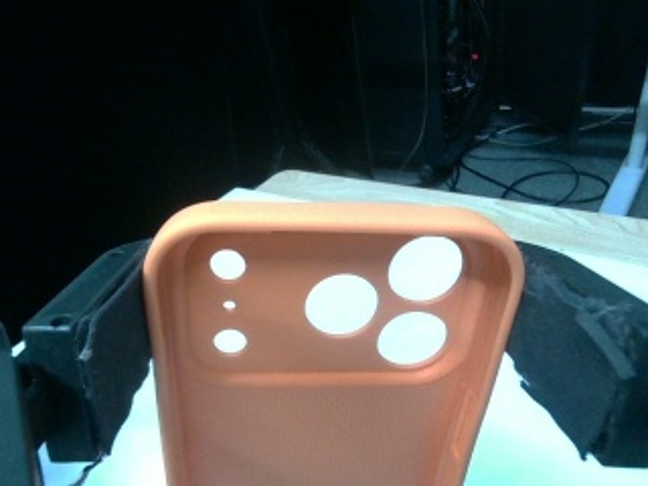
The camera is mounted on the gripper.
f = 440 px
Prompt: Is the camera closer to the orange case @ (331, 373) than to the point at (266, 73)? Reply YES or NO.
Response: YES

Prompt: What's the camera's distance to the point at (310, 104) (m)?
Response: Roughly 1.529 m.

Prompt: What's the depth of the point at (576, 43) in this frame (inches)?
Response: The depth is 56.6 in.

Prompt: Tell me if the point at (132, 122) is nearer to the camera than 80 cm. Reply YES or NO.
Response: NO

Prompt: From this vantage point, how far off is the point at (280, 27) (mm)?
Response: Looks like 1373 mm.

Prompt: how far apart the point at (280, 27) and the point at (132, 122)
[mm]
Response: Looks like 576 mm.

